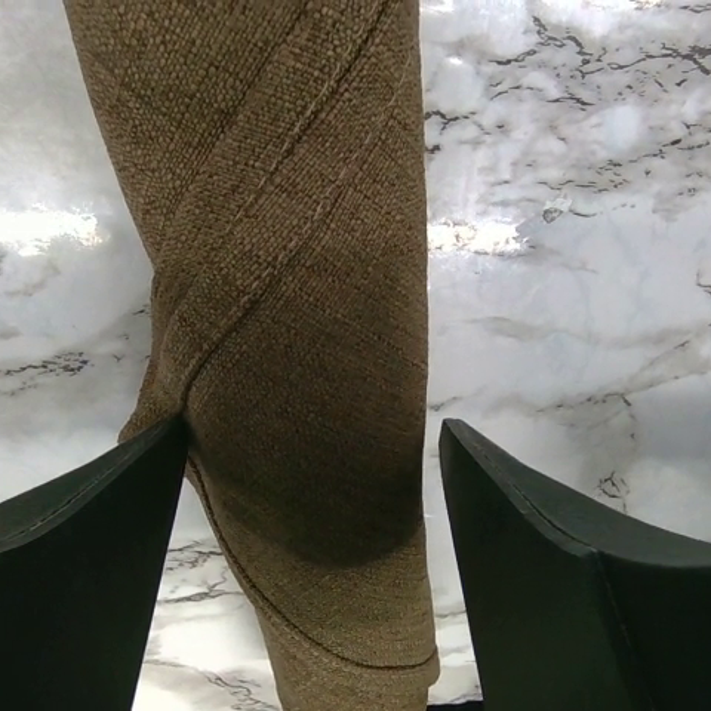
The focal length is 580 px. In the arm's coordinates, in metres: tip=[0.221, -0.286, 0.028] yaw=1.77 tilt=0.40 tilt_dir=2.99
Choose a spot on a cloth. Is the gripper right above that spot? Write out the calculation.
Cloth: pixel (261, 122)
Going straight down, the gripper lands at: (310, 435)
Error right in the picture ≈ -0.008 m
Error up in the picture ≈ 0.076 m
Picture right, in the arm's axes = (cos(yaw), sin(yaw)) = (cos(1.77), sin(1.77)) = (-0.198, 0.980)
Picture up, in the arm's axes = (-sin(yaw), cos(yaw)) = (-0.980, -0.198)
Move = error right × picture right + error up × picture up = -0.008 × (-0.198, 0.980) + 0.076 × (-0.980, -0.198) = (-0.073, -0.023) m
New position = tip + move = (0.221, -0.286) + (-0.073, -0.023) = (0.148, -0.309) m
Distance to move = √((-0.073)² + (-0.023)²) = 0.077 m
Lined up (within 0.02 m)? 0.077 ≥ 0.02, so no
